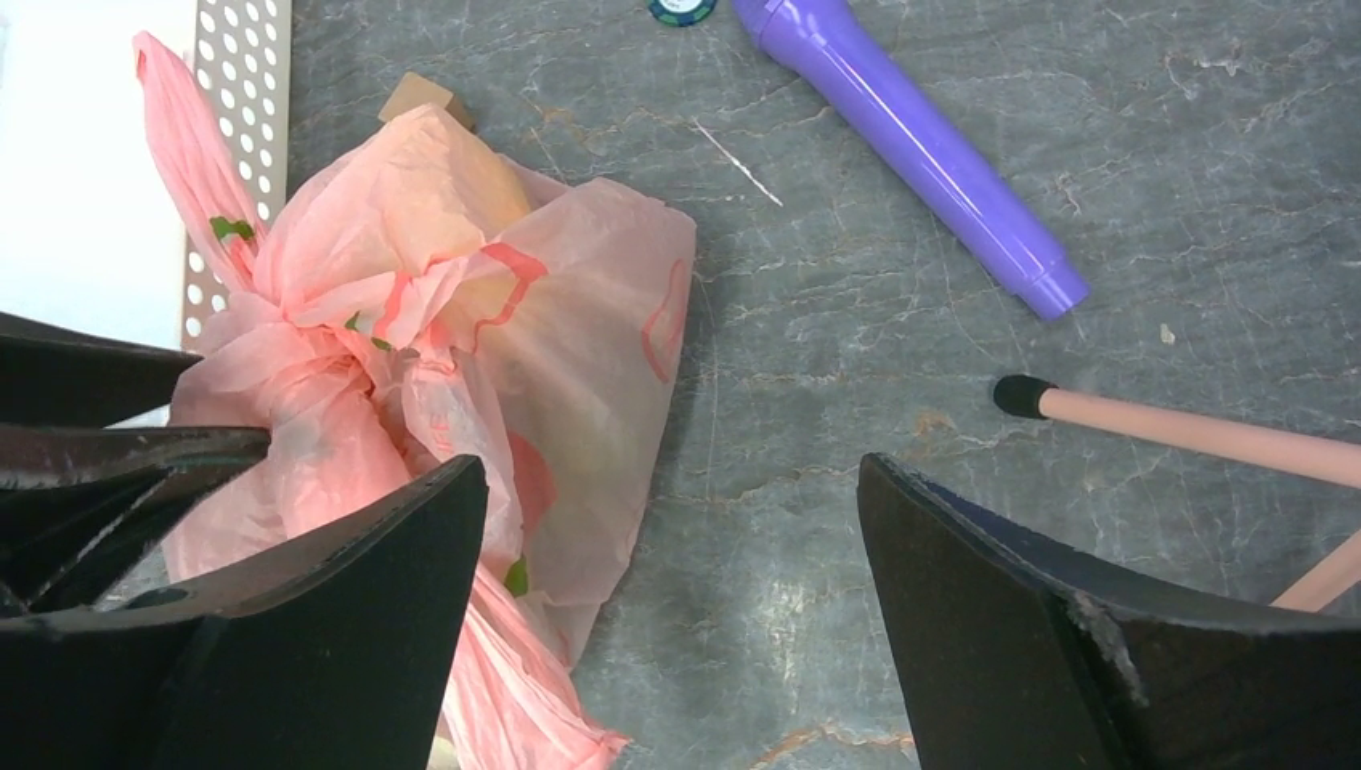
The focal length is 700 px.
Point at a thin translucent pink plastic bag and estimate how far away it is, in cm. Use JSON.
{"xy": [451, 321], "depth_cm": 22.4}
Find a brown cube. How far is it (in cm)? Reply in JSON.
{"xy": [418, 87], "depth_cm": 35.5}
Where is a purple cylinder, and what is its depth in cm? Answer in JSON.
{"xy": [809, 32], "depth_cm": 33.5}
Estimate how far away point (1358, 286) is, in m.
0.33
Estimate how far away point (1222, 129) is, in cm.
35.0
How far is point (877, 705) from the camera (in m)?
0.32
